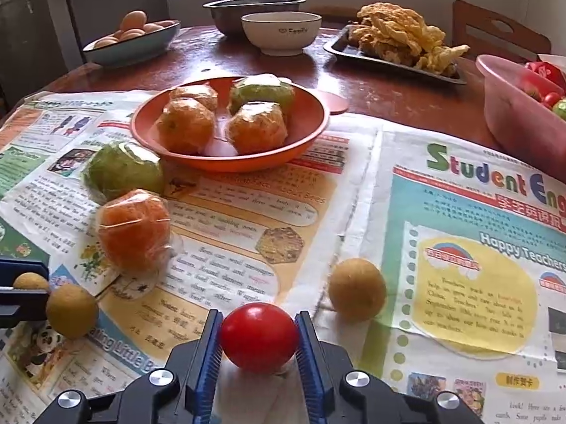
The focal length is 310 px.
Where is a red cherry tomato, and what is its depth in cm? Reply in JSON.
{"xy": [258, 338], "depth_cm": 10.3}
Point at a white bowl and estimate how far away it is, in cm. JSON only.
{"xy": [280, 32], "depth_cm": 32.9}
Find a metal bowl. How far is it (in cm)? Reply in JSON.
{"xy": [254, 10], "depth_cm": 39.1}
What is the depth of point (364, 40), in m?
0.369
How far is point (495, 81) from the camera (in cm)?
17.8
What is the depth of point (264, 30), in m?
0.333
